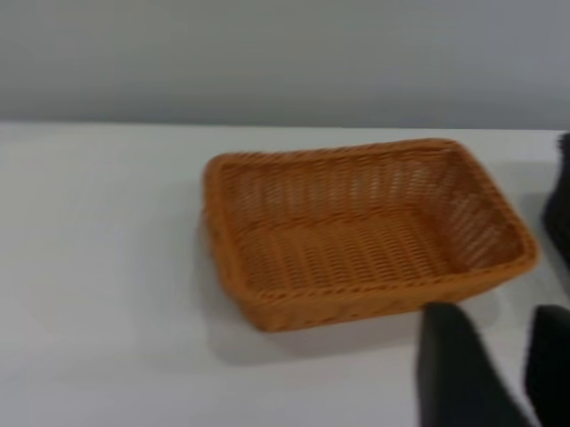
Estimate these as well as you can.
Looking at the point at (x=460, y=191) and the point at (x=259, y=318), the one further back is the point at (x=460, y=191).
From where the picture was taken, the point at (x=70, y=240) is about 58 cm away.
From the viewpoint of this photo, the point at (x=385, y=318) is 54 cm away.
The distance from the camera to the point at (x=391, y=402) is 48 cm.
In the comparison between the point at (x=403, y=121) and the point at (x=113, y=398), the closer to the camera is the point at (x=113, y=398).
